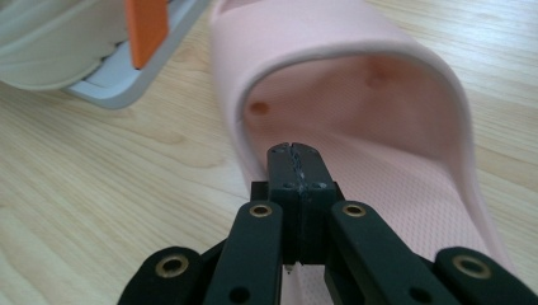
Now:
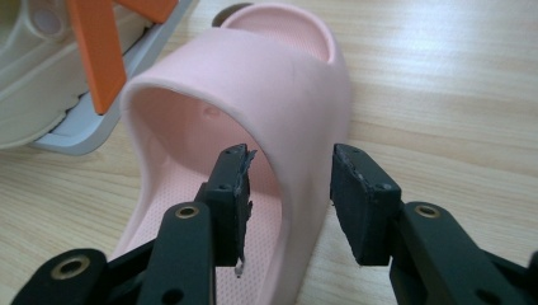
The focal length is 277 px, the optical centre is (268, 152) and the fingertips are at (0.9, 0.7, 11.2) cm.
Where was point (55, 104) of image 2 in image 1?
[91, 50]
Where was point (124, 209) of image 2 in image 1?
[152, 176]
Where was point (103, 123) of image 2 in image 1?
[139, 79]
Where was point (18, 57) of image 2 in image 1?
out of view
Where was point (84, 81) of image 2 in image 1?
[123, 29]
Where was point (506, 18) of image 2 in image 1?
out of view
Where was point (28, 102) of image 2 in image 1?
[65, 44]
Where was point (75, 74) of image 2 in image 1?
[114, 18]
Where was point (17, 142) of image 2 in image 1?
[50, 86]
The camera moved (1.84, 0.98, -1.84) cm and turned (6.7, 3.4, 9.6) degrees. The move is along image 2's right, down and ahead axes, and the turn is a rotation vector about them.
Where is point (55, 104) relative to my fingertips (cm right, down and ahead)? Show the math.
In image 1: (91, 50)
Lens distortion: small
With the camera's turn undone = (91, 50) rotated by (-6.7, -3.4, -9.6) degrees = (60, 114)
Shift in y = 114 - 104 = 10 px
Pixels from centre = 114 - 152 = -38 px
Depth = (focal length * move down - pixels from centre * move ahead) / shift = (277 * 0.98 - (-38) * (-1.84)) / 10 = (271.46 - 69.92) / 10 = 201.54 / 10 = 20.2 cm
Right of the camera ~ -15.8 cm
Down from the camera ~ -3.5 cm
From the fingertips = (right, down, depth) - fingertips = (-15.8, -3.5, 20.2) - (0.9, 0.7, 11.2) = (-16.7, -4.2, 9.0) cm
Is that point where the fingertips would close? no
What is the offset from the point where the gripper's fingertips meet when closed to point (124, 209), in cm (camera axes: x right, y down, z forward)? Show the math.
In image 1: (152, 176)
Lens distortion: small
With the camera's turn undone = (152, 176) rotated by (-6.7, -3.4, -9.6) degrees = (138, 232)
Shift in y = 232 - 209 = 23 px
Pixels from centre = 232 - 152 = 80 px
Depth = (focal length * move down - pixels from centre * move ahead) / shift = (277 * 0.98 - 80 * (-1.84)) / 23 = (271.46 - (-147.2)) / 23 = 418.66 / 23 = 18.2 cm
Right of the camera = (x - centre x) * depth / focal length = (124 - 268) * 18.2 / 277 = -9.5 cm
Down from the camera = (y - centre y) * depth / focal length = (209 - 152) * 18.2 / 277 = 3.7 cm
From the fingertips = (right, down, depth) - fingertips = (-9.5, 3.7, 18.2) - (0.9, 0.7, 11.2) = (-10.4, 3.0, 7.0) cm
Is that point where the fingertips would close? no
